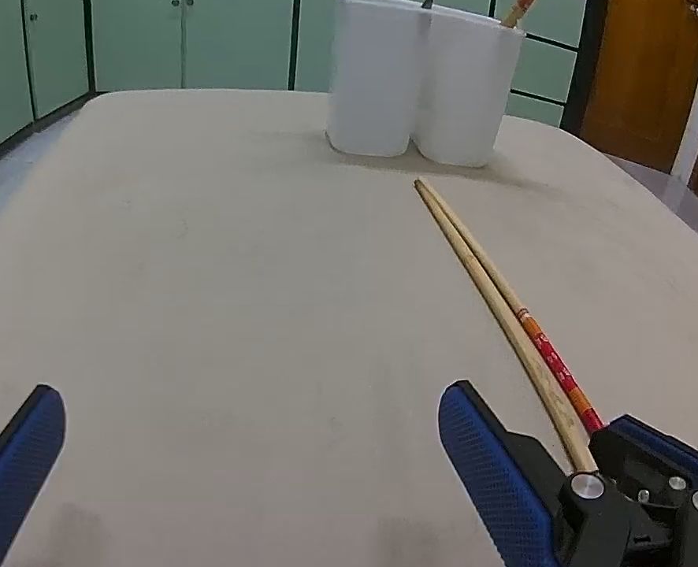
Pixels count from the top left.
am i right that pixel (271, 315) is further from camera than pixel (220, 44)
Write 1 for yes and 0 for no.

0

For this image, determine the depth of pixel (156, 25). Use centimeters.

166.4

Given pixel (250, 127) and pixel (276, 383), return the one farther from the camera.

pixel (250, 127)

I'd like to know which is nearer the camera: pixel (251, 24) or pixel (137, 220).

pixel (137, 220)

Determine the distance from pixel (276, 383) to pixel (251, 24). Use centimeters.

182.8

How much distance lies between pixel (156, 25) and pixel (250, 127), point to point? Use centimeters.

171.4

